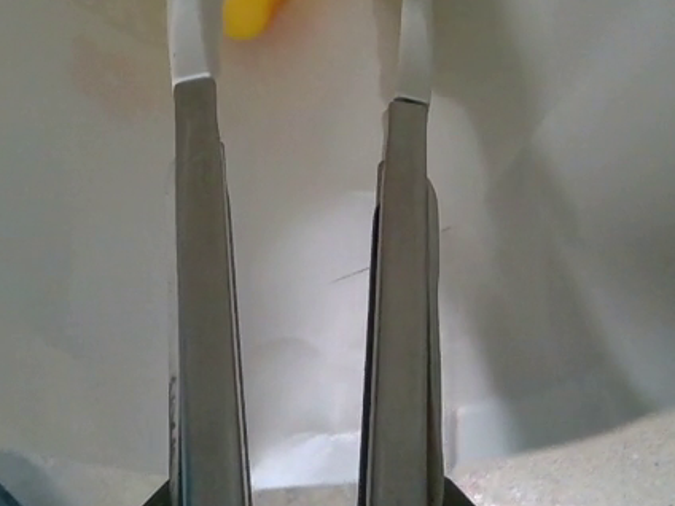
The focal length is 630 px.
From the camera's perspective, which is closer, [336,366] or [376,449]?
[376,449]

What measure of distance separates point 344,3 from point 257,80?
0.048 m

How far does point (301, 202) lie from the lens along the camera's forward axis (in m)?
0.257

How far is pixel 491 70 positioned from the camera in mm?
216

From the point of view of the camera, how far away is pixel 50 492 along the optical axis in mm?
381

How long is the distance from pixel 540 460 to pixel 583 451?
14 millimetres

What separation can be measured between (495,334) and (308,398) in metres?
0.086

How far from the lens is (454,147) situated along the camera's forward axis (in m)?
0.223

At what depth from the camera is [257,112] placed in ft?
0.873

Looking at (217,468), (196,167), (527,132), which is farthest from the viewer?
(527,132)

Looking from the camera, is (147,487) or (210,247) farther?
(147,487)

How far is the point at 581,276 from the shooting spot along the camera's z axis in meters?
0.198

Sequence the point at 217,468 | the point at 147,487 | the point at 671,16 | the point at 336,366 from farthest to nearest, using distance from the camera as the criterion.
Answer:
the point at 147,487, the point at 336,366, the point at 671,16, the point at 217,468

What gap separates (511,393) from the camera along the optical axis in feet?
0.690

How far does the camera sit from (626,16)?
192 millimetres

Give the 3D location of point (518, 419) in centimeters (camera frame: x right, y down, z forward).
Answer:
(6.0, 5.6, 20.9)

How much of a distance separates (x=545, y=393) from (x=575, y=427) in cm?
1.4

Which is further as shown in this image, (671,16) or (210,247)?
(671,16)

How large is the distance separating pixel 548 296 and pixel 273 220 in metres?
0.116

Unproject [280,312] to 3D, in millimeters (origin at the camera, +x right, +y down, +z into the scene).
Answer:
(-24, 26, 265)

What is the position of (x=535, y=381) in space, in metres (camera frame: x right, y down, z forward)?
(0.065, 0.042, 0.206)

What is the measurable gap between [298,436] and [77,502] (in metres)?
0.190

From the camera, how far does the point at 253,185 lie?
269 millimetres
